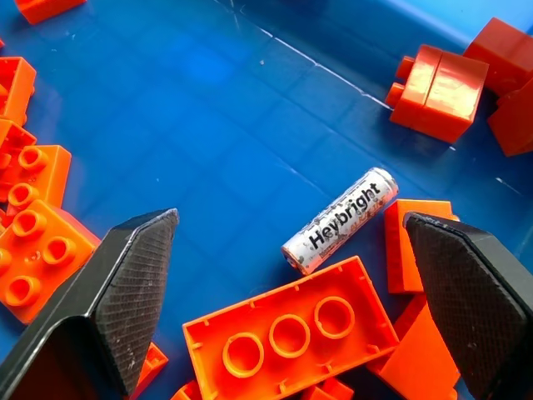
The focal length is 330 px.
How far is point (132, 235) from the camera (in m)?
0.074
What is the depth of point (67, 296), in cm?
6.0
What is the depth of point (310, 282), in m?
0.114
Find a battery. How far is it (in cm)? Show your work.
Location: (308, 249)
Endpoints: (291, 264), (390, 174)
Span in pixels = √((390 - 291)² + (264 - 174)²) = 134 px
Actual span ≈ 5.1 cm
Depth = focal length × actual span / span in pixels = 330 × 5.1 / 134 = 12.6 cm
